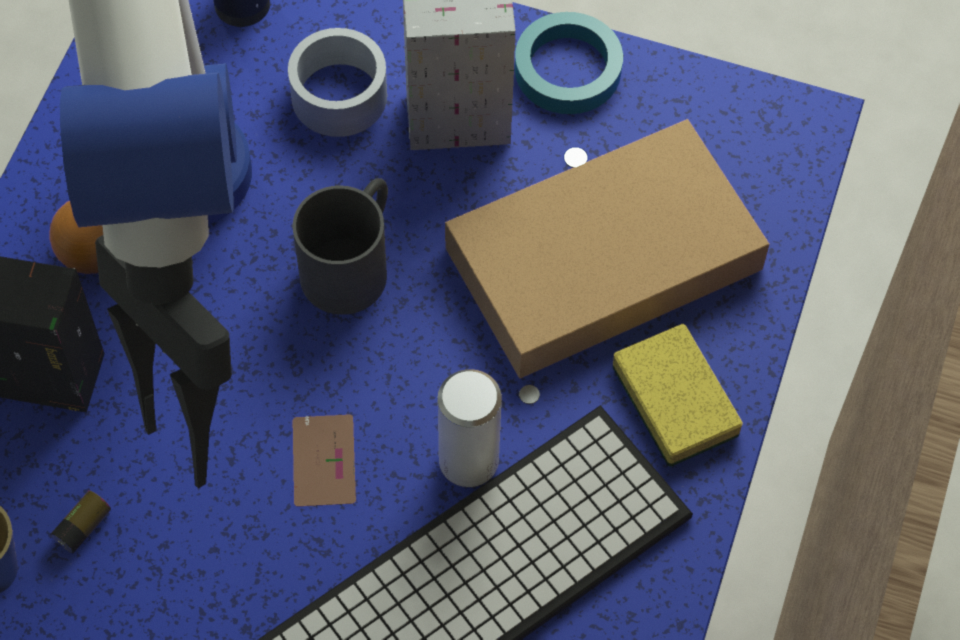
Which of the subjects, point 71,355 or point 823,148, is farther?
point 823,148

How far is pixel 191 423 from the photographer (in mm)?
1426

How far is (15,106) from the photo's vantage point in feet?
9.490

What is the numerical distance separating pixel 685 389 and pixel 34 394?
578mm

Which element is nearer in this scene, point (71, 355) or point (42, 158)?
point (71, 355)

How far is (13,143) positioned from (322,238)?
1.101 meters

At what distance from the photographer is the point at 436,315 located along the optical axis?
6.172ft

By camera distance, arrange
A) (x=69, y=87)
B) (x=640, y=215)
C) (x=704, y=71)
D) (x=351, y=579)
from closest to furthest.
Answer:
(x=69, y=87) → (x=351, y=579) → (x=640, y=215) → (x=704, y=71)

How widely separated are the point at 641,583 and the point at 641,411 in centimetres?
15.8

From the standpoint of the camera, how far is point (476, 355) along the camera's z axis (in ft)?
6.110

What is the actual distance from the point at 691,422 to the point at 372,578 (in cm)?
31.3

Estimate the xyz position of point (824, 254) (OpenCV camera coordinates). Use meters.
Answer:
(0.470, -0.089, 2.793)

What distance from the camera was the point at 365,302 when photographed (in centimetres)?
187.3

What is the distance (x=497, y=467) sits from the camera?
5.922ft

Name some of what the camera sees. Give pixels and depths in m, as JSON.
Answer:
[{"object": "box", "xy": [459, 72], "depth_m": 1.855}]

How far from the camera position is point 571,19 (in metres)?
2.009

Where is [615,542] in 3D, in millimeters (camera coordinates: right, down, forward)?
(117, 191, 1760)

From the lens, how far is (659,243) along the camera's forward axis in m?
1.863
